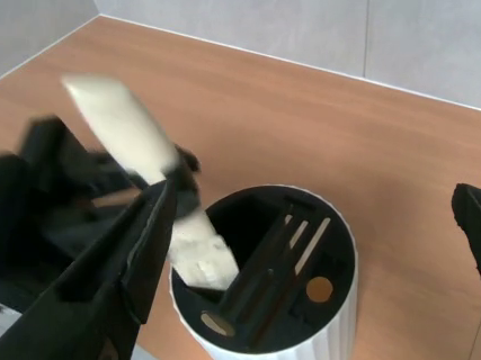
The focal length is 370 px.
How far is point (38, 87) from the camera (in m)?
0.884
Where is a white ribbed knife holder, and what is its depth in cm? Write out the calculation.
Pixel: (268, 336)
Opposite edges: (171, 290), (356, 290)
Apparent span = 356 - 171 = 185 px
Physical span ≈ 13.7 cm
Distance = focal length · physical span / apparent span = 370 · 13.7 / 185 = 27.4 cm
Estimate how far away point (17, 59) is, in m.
0.894
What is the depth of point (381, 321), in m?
0.458
